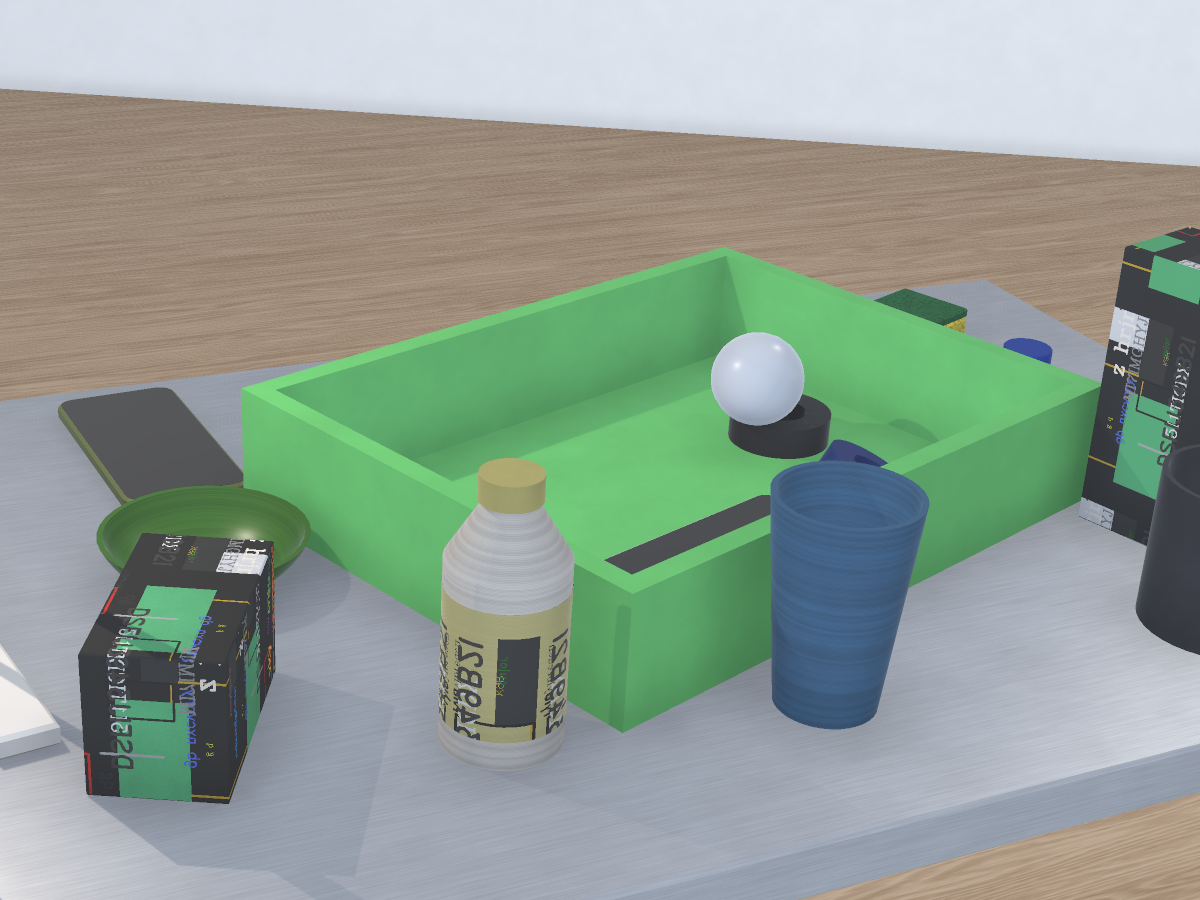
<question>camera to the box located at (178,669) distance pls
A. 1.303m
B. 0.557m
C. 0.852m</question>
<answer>C. 0.852m</answer>
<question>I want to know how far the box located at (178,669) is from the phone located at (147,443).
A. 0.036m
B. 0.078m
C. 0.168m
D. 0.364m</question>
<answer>D. 0.364m</answer>
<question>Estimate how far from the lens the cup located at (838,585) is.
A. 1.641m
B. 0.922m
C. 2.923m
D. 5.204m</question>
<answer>B. 0.922m</answer>
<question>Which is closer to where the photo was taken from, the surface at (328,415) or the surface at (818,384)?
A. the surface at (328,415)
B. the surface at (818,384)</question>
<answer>A. the surface at (328,415)</answer>
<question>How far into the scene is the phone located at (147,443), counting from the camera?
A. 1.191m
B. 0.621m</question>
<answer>A. 1.191m</answer>
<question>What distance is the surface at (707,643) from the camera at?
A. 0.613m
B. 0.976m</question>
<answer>B. 0.976m</answer>
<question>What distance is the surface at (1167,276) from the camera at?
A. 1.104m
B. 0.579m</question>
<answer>A. 1.104m</answer>
